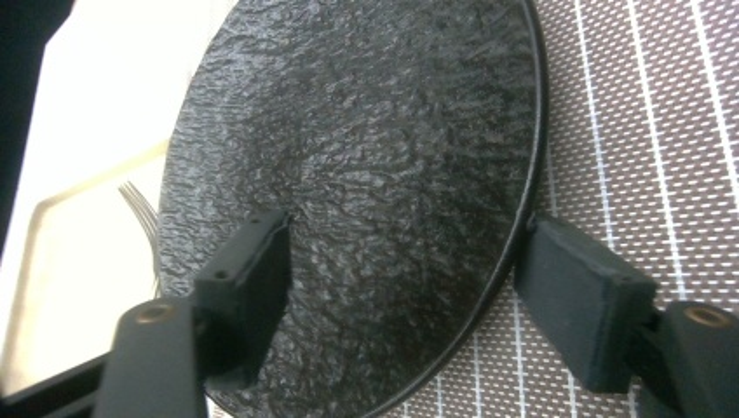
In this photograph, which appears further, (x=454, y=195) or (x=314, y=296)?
(x=314, y=296)

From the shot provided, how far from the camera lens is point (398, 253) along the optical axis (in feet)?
0.412

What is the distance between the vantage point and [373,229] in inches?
5.25

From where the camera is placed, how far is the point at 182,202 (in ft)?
0.683

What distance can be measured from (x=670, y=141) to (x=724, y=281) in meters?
0.037

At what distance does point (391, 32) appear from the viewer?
0.140m

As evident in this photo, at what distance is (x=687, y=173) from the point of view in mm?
98

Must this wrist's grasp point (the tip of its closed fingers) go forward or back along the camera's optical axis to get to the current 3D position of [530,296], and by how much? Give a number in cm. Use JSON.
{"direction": "back", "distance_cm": 2.5}

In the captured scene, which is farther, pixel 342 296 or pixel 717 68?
pixel 342 296

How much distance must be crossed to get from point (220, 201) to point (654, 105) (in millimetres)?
180

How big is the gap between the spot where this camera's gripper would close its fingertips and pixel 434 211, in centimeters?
1.5

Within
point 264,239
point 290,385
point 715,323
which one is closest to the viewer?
point 715,323

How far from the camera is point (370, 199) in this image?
13.6 cm

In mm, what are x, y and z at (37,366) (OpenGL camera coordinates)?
(-353, -168, -401)

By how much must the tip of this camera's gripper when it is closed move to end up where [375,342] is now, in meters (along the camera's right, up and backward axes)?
(-0.007, -0.038, -0.013)

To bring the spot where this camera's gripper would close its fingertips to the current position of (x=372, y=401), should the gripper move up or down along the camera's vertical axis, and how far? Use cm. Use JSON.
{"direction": "down", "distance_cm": 5.5}

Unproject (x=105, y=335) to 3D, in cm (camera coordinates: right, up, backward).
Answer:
(-23.1, -11.1, -32.9)

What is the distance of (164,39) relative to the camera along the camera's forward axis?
0.345 m

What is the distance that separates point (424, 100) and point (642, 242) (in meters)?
0.077

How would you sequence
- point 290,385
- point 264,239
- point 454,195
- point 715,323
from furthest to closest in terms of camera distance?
point 290,385, point 454,195, point 264,239, point 715,323

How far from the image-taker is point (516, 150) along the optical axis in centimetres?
10.2

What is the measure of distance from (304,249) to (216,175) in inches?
3.10

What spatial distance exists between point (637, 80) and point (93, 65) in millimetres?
590

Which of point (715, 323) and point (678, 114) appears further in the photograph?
point (678, 114)

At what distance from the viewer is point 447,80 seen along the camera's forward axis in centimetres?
12.2

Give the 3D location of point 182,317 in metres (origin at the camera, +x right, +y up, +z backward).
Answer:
(-0.032, -0.018, -0.064)

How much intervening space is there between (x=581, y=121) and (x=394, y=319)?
84 mm
